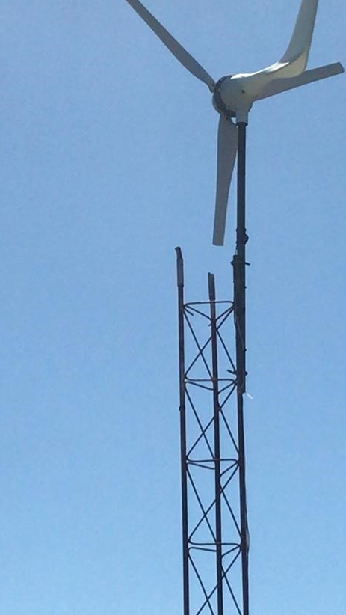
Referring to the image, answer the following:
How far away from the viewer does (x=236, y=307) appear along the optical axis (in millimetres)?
24653

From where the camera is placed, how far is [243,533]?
2284 centimetres

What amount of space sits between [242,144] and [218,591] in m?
10.4

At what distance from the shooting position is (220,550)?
23.2 m

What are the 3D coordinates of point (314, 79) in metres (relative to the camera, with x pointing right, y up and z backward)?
(3.56, 5.70, -27.63)

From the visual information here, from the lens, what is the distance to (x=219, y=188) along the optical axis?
2737cm

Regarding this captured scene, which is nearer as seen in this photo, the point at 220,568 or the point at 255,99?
the point at 220,568

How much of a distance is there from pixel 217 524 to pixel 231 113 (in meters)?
10.2

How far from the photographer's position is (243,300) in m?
24.8

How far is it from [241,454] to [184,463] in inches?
51.0

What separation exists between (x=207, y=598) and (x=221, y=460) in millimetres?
2898

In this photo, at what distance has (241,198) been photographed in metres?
25.5

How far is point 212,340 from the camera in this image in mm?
24506

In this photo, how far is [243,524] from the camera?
22905 millimetres

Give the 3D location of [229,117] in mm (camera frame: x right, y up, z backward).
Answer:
(1395, 4716, -27479)

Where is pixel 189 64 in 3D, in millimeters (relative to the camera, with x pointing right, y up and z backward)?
(421, 6209, -28274)

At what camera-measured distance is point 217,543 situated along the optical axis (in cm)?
2323

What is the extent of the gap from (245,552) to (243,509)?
88 cm

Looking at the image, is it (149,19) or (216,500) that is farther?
(149,19)

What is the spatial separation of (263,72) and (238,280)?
567cm
